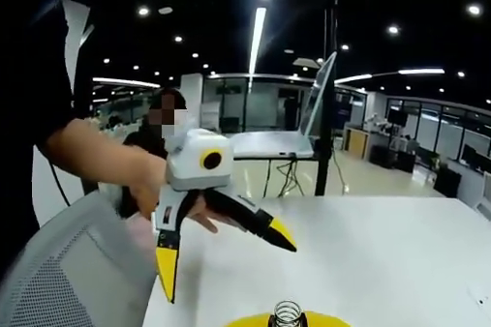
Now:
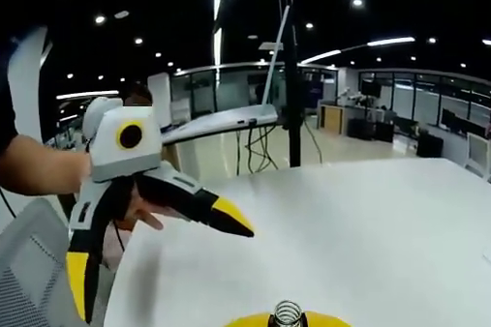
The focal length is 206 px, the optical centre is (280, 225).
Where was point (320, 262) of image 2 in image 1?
[334, 281]
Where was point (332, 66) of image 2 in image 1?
[362, 89]
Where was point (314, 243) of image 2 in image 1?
[331, 265]
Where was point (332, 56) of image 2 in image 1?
[363, 80]
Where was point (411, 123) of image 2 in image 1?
[432, 155]
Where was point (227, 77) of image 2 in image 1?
[258, 87]
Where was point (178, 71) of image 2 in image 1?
[212, 74]
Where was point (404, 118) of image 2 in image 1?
[426, 149]
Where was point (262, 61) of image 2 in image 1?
[295, 76]
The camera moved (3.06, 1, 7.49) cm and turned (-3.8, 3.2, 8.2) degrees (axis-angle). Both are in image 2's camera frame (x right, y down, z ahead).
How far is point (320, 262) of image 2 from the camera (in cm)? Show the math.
Same point in image 1: (334, 281)
Lens distortion: small
Without the rotation = (334, 281) rotated by (3.8, -3.2, -8.2) degrees = (327, 259)
Disparity in x = 327 - 320 = 7 px, too small to triangulate
Depth by eye ≈ 24.8 cm
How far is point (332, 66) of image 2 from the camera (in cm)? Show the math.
Same point in image 1: (362, 89)
Lens distortion: too large to triangulate
Depth by eye ≈ 440.0 cm
